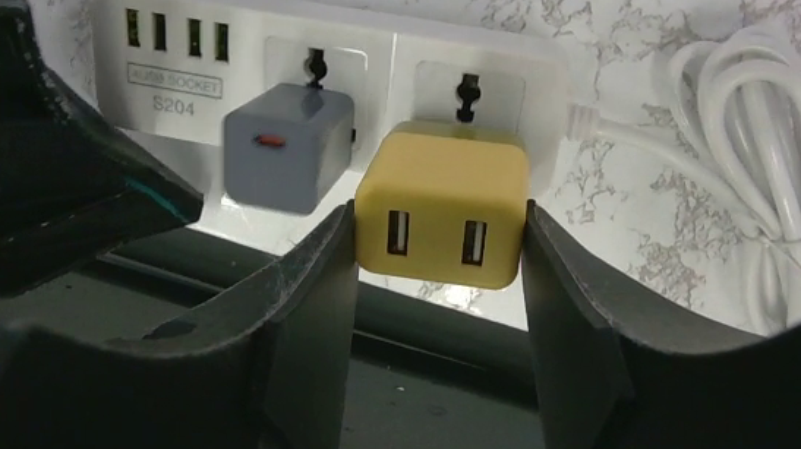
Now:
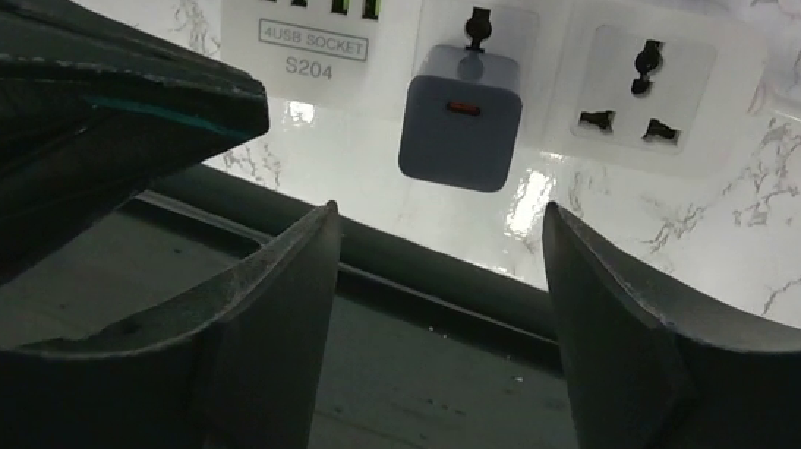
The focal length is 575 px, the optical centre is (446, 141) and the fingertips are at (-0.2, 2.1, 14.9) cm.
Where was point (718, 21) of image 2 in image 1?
[523, 52]
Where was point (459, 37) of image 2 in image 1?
[299, 75]
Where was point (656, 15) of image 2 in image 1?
[469, 50]
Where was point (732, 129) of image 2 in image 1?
[552, 141]
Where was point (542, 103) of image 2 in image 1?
[376, 131]
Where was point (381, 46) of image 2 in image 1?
[233, 84]
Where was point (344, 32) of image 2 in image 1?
[201, 73]
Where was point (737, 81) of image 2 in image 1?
[548, 101]
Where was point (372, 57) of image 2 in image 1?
[227, 95]
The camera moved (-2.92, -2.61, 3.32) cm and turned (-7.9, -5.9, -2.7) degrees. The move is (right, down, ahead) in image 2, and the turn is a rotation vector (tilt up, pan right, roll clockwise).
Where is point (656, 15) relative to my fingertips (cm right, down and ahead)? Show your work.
Match in image 1: (469, 50)
Lens distortion: small
Without the rotation = (469, 50) rotated by (7.9, 5.9, 2.7) degrees = (537, -32)
Shift in x = 537 - 656 = -119 px
Pixels from centre = 537 - 446 = 91 px
Depth = (focal length * move right - pixels from centre * move ahead) / shift = (575 * (-2.92) - 91 * 3.32) / (-119) = (-1679 - 302.12) / (-119) = -1981.12 / (-119) = 16.6 cm
Right of the camera = (x - centre x) * depth / focal length = (656 - 446) * 16.6 / 575 = 6.1 cm
Down from the camera = (y - centre y) * depth / focal length = (15 - 141) * 16.6 / 575 = -3.6 cm
From the fingertips = (right, down, depth) - fingertips = (6.1, -3.6, 16.6) - (-0.2, 2.1, 14.9) = (6.3, -5.7, 1.7) cm
Is that point where the fingertips would close? no
